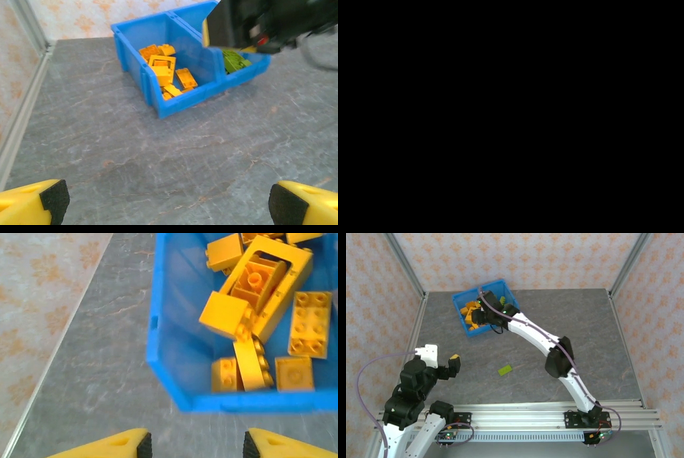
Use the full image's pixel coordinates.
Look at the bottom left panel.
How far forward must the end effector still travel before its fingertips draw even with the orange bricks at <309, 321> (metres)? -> 0.159
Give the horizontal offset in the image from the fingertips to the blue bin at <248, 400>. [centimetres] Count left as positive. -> -4.2
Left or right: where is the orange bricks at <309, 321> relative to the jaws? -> right
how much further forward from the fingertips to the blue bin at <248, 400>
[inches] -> 4.1
